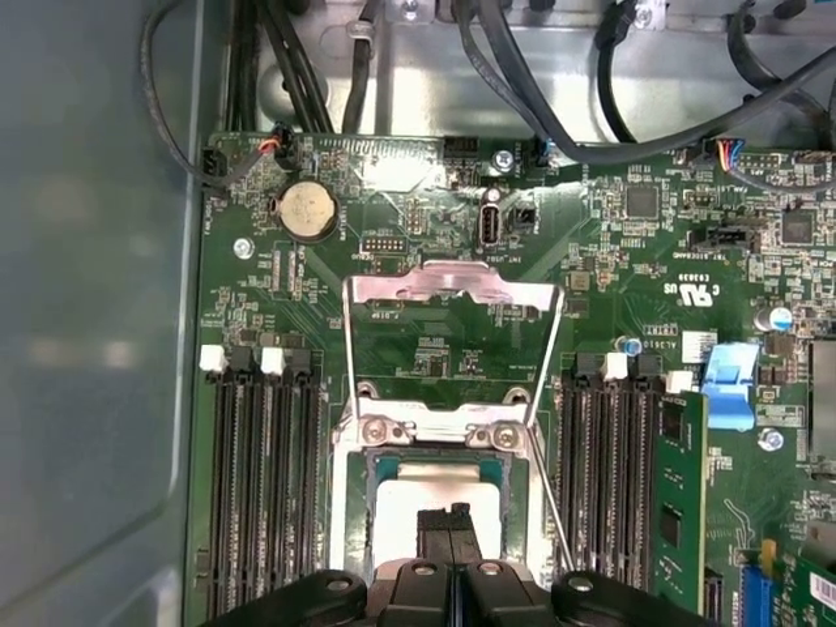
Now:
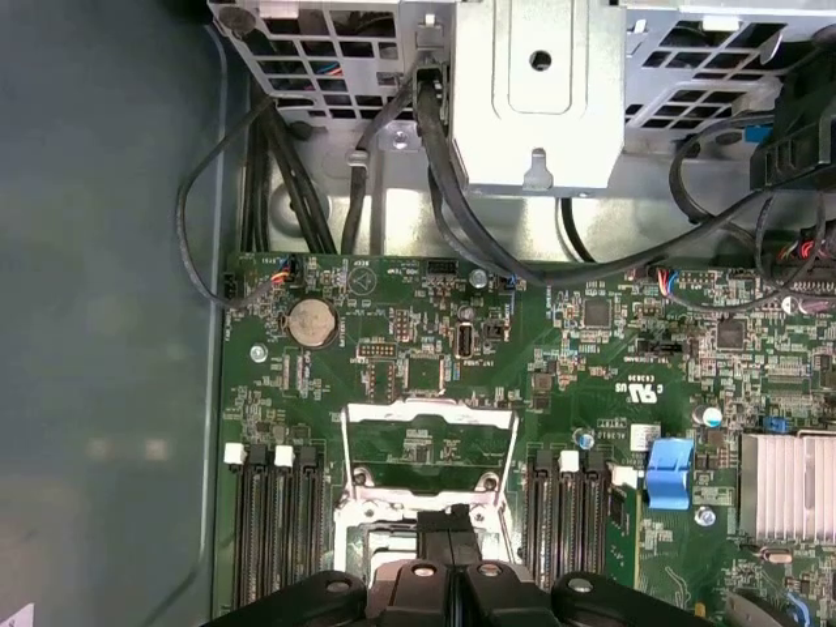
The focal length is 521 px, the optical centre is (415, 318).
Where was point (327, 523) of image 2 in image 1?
[324, 449]
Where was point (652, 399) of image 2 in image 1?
[707, 301]
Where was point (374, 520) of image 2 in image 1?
[380, 443]
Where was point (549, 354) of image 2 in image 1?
[586, 249]
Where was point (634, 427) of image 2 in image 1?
[686, 335]
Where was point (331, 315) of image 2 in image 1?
[330, 200]
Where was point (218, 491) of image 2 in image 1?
[195, 415]
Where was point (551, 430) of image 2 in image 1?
[590, 338]
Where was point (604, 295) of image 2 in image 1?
[649, 182]
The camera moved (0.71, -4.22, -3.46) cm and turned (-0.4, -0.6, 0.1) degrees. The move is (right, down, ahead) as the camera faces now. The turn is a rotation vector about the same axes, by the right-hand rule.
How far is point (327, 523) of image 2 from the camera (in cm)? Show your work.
Match in image 1: (324, 449)
Lens distortion: small
Corrected for the turn = (324, 449) rotated by (0.4, 0.6, -0.1) degrees = (330, 445)
Parallax in y = 445 - 523 = -78 px
Pixels from centre = 445 - 318 = 127 px
Depth = (focal length * move down - pixels from centre * move ahead) / parallax = (521 * (-4.22) - 127 * (-3.46)) / (-78) = (-2198.62 - (-439.42)) / (-78) = -1759.2 / (-78) = 22.6 cm
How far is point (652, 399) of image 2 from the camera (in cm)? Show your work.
Match in image 1: (707, 301)
Lens distortion: small
Corrected for the turn = (707, 301) rotated by (0.4, 0.6, -0.1) degrees = (714, 297)
Parallax in y = 297 - 399 = -102 px
Pixels from centre = 297 - 318 = -21 px
Depth = (focal length * move down - pixels from centre * move ahead) / parallax = (521 * (-4.22) - (-21) * (-3.46)) / (-102) = (-2198.62 - 72.66) / (-102) = -2271.28 / (-102) = 22.3 cm
